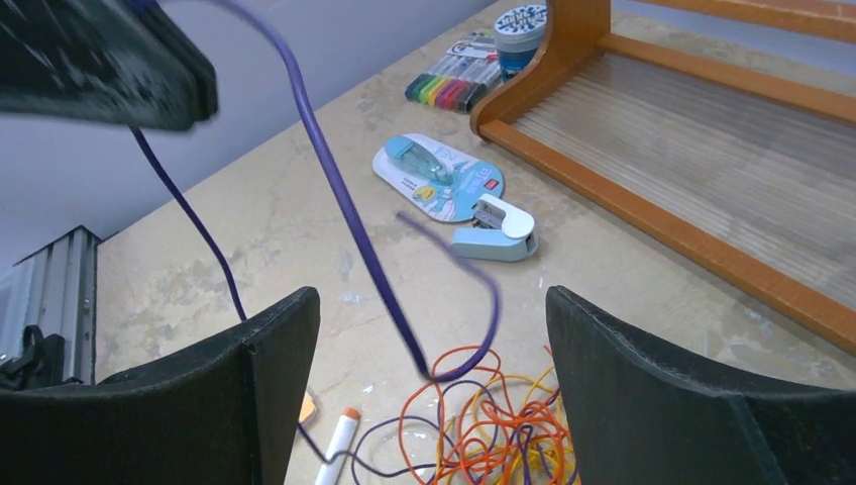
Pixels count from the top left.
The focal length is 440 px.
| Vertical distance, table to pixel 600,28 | 3.3 cm. |
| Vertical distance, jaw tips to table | 16.9 cm. |
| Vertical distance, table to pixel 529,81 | 3.1 cm. |
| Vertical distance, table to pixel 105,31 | 27.2 cm. |
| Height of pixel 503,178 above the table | 0.0 cm. |
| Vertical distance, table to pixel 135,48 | 26.8 cm. |
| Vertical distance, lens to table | 29.0 cm. |
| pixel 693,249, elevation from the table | 2.3 cm. |
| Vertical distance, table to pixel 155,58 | 26.5 cm. |
